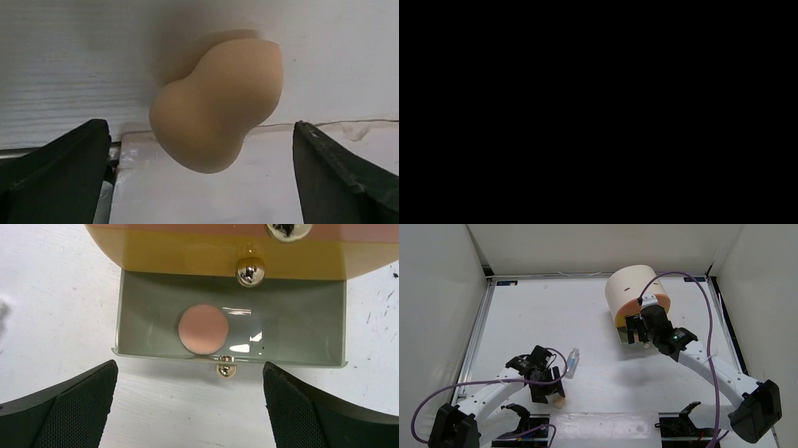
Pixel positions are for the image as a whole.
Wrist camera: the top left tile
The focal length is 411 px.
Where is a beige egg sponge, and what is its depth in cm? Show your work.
Location: (216, 101)
Edge pixels: (169, 154), (260, 39)
Span in pixels = √((260 - 169)² + (154 - 39)²) = 147 px
Real span ≈ 5.5 cm
Distance = focal length × real span / span in pixels = 411 × 5.5 / 147 = 15.4 cm
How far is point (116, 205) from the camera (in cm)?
23.1
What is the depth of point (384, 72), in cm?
20.7
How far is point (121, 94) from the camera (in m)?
0.169
